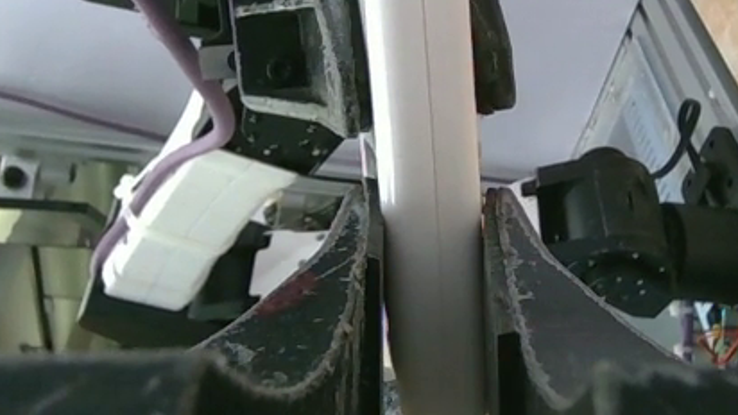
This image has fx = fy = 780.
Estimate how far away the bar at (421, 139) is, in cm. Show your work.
Actual span ≈ 1.7 cm
Opposite edges: (371, 144), (479, 134)
Span in pixels = √((479 − 371)² + (144 − 134)²) = 108 px
Distance = focal length × actual span / span in pixels = 780 × 1.7 / 108 = 12.3 cm
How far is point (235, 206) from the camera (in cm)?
39.0
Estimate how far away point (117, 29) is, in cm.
72.9
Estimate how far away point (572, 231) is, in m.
0.452
